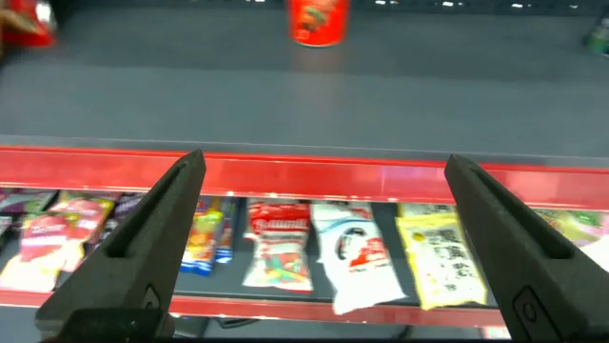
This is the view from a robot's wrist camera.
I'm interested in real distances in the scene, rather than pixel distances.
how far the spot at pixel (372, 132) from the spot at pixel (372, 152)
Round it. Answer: About 1 in.
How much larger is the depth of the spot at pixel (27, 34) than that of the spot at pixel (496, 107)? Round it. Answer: That's about 2 in.
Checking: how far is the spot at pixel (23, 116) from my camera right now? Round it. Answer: It's 11 in away.
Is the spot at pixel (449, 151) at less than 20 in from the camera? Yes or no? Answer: Yes.
